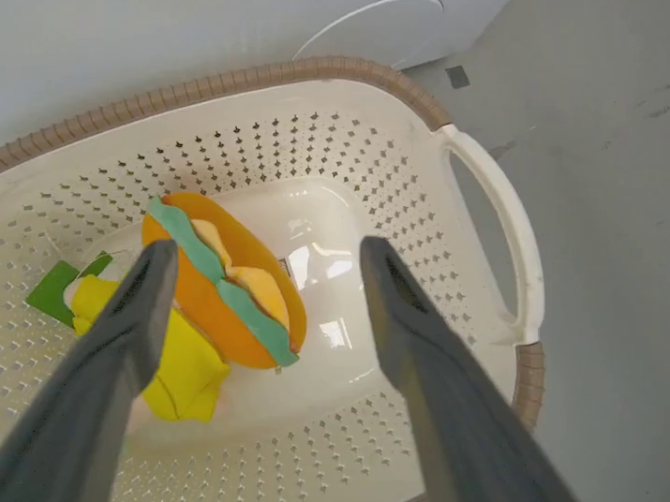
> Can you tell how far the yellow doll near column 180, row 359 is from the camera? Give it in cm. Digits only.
30.0
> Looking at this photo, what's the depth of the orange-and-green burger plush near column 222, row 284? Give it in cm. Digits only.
28.7
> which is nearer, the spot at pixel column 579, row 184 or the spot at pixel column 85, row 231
spot at pixel column 85, row 231
